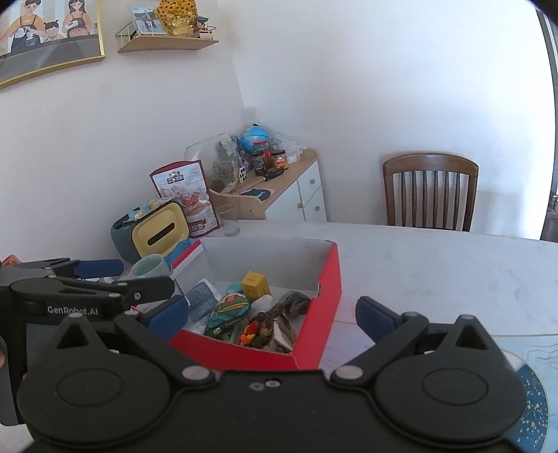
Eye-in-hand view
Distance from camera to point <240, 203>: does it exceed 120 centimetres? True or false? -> false
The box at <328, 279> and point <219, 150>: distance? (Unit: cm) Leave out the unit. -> 76.8
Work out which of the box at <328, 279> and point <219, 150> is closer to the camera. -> box at <328, 279>
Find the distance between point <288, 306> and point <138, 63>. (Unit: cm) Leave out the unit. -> 91.7
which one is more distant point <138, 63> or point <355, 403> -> point <138, 63>
